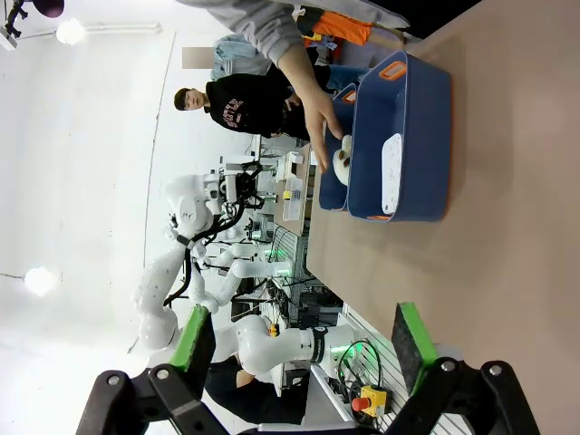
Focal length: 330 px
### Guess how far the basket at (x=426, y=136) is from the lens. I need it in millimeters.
Close to 439 mm.

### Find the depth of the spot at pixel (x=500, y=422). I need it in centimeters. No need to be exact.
The spot at pixel (x=500, y=422) sits about 7 cm away.

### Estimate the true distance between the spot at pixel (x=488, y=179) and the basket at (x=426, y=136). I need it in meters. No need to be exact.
~0.11 m

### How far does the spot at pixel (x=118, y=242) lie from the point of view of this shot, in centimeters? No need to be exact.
Approximately 476 cm.

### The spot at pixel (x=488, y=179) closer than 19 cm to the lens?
Nope.

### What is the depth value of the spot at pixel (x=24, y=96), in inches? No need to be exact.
Estimated at 155 in.

